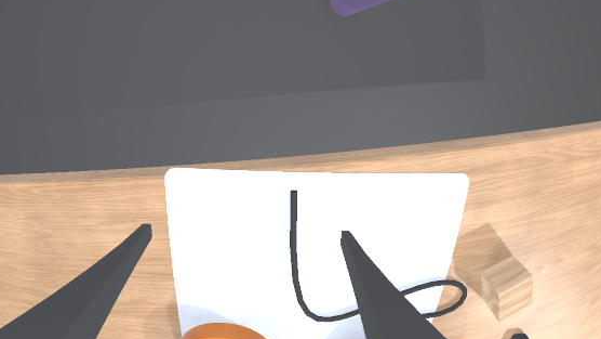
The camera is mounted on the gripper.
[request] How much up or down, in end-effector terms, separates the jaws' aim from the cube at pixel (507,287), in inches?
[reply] Down 5.9 inches.
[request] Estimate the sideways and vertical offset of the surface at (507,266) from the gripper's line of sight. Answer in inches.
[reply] Right 10.2 inches, down 5.7 inches.
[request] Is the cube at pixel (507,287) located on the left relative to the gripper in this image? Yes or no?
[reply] No.
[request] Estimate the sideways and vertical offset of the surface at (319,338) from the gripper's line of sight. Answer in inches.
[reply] Right 2.4 inches, down 9.0 inches.
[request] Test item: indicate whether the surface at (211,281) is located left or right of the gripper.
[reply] Left.
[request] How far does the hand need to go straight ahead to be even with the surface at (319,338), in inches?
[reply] ~6.9 inches.
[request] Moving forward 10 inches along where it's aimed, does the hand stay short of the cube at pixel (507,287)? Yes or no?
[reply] No.
